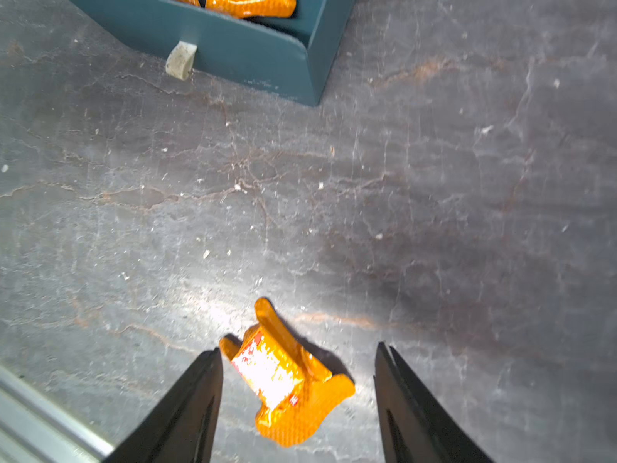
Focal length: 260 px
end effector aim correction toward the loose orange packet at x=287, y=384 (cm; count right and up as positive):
-1, -8
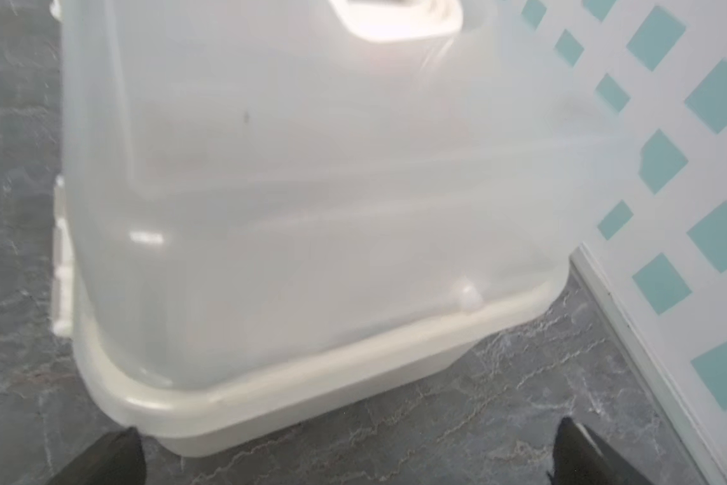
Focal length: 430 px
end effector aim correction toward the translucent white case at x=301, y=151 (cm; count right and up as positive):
-1, +6
